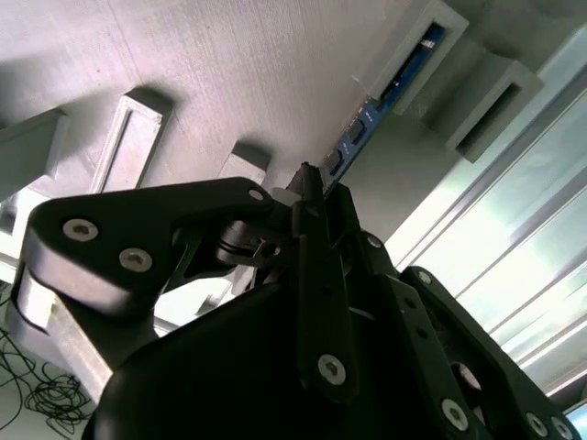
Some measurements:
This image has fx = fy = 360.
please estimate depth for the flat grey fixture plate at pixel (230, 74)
5.7 inches
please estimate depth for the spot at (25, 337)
3.1 inches
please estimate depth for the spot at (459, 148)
5.5 inches
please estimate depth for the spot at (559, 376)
9.7 inches
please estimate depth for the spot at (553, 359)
9.4 inches
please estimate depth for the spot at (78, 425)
61.3 inches
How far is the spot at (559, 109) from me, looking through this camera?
6.1 inches
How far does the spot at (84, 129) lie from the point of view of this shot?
6.3 inches
